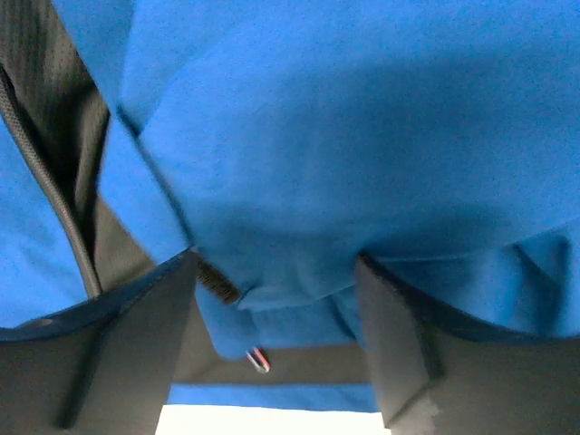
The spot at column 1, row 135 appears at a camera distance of one hundred sixty millimetres.
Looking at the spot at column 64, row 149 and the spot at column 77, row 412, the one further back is the spot at column 64, row 149.
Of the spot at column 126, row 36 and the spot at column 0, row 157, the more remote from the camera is the spot at column 0, row 157.
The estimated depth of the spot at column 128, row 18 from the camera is one hundred twenty-nine millimetres.
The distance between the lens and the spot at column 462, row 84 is one hundred fourteen millimetres.
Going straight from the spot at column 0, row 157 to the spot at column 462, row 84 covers two hundred three millimetres.
